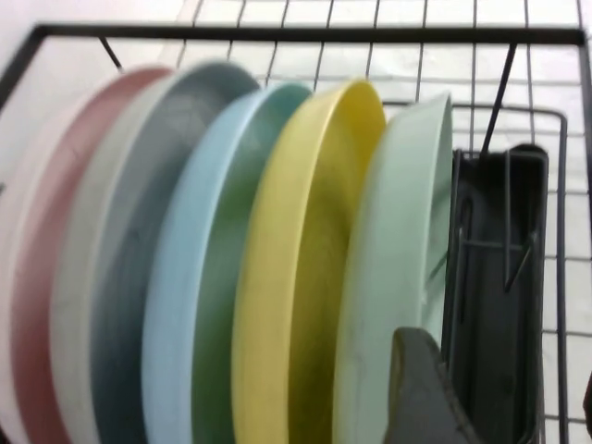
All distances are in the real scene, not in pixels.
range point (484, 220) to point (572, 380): 10.6 cm
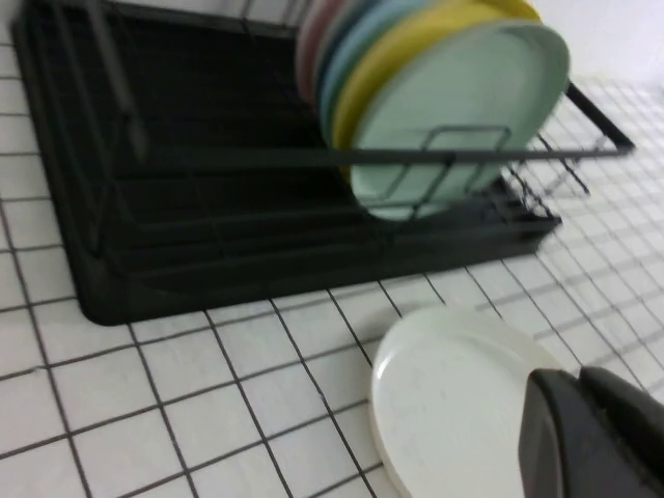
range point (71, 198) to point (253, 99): 23.0 cm
